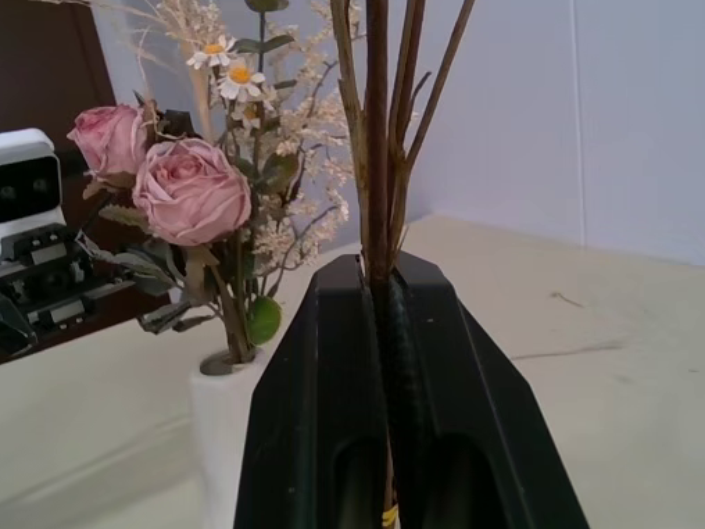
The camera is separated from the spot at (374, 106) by 0.08m.
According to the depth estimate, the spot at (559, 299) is 0.61m from the camera.
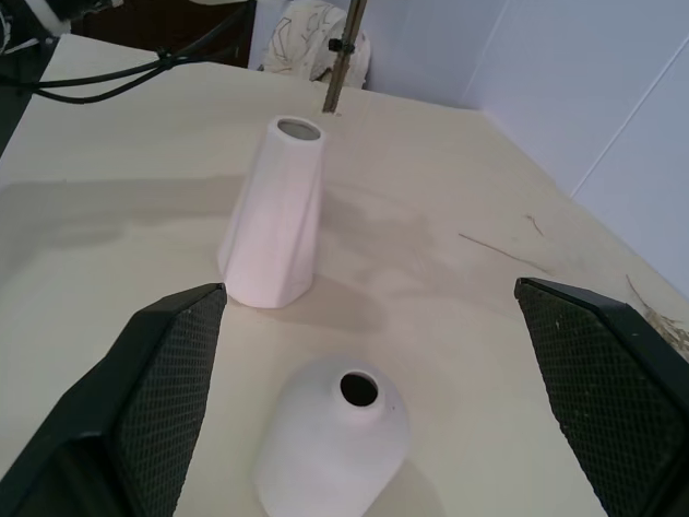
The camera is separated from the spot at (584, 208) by 0.71m.
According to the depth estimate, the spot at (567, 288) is 0.09m from the camera.
